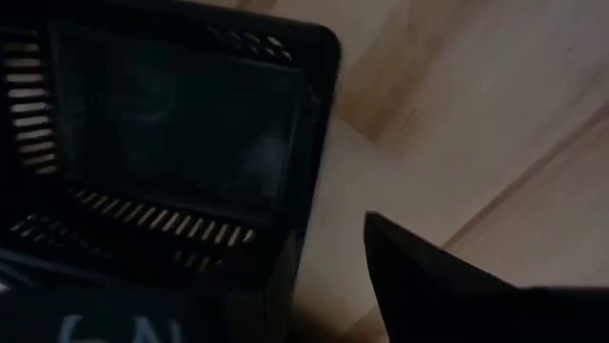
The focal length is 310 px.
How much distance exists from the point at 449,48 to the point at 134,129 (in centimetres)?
15.7

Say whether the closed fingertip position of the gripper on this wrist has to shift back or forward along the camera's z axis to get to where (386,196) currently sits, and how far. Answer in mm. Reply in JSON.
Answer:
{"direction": "forward", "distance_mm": 52}

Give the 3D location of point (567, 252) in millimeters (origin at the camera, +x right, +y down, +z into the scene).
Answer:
(138, 41, 161)

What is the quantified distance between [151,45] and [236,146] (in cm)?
6.1

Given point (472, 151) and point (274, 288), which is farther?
point (472, 151)

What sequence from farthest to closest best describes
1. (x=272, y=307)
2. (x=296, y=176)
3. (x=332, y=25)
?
(x=296, y=176)
(x=332, y=25)
(x=272, y=307)

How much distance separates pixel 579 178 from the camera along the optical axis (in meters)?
0.145

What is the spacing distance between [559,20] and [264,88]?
0.125 m

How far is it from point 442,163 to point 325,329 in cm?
13.0

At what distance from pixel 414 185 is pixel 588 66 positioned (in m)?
0.086

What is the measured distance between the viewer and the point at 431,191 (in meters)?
0.157

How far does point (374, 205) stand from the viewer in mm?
164

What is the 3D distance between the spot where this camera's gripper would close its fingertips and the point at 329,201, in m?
0.058

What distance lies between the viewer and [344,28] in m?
0.134

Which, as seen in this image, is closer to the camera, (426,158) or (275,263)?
(275,263)

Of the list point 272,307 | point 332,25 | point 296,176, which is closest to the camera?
point 272,307

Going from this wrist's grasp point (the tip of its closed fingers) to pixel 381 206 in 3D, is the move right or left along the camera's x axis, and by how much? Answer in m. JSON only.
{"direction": "right", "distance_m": 0.030}

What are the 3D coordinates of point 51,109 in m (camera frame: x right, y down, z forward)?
(-0.134, -0.034, 0.160)

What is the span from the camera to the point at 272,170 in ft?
0.518

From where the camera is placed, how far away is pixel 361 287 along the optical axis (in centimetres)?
18.6

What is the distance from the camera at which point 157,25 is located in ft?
0.420

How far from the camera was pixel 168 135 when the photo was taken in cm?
15.9

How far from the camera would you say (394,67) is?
137 mm

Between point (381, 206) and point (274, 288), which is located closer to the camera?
point (274, 288)

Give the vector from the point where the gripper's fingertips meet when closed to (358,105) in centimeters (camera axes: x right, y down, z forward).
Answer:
(1.4, -5.2, 3.6)

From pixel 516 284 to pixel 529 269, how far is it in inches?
0.47

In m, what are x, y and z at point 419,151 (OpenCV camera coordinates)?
(0.055, -0.011, 0.151)
